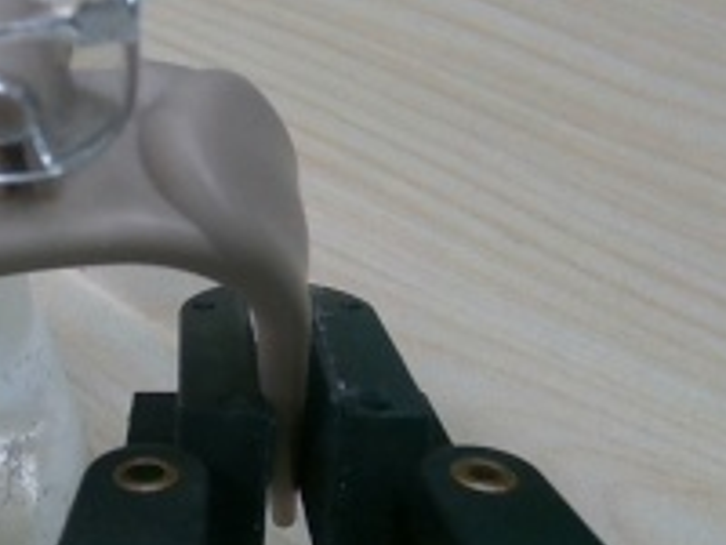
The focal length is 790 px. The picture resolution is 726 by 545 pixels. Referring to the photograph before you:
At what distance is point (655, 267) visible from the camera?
0.563ft

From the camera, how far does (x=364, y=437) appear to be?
2.98 inches

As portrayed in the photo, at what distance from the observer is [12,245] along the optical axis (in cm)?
6.8

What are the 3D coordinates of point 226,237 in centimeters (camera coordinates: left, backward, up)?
(1.3, -7.3, 0.3)

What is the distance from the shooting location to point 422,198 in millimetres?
174

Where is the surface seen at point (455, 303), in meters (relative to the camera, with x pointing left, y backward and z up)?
(-0.017, -0.159, -0.006)

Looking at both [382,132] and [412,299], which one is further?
[382,132]

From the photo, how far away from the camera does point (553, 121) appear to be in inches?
7.61

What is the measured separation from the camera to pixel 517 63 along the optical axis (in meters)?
0.20

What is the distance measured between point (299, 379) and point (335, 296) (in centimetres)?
1.8

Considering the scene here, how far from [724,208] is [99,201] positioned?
0.492 ft

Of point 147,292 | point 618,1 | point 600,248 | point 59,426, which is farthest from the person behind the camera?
point 618,1

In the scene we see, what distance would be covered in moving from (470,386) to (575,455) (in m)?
0.02

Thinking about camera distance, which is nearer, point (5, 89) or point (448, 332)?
point (5, 89)

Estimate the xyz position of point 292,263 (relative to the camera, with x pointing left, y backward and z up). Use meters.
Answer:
(0.007, -0.079, 0.001)

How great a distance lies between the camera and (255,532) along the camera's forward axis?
0.07 m

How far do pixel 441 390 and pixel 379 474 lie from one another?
0.07 meters

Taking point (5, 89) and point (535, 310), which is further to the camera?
point (535, 310)

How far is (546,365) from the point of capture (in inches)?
6.06

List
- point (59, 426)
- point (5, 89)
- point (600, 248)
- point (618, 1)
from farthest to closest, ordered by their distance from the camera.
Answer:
point (618, 1), point (600, 248), point (59, 426), point (5, 89)

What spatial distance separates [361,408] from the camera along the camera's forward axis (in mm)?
76

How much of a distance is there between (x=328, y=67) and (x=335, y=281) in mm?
63
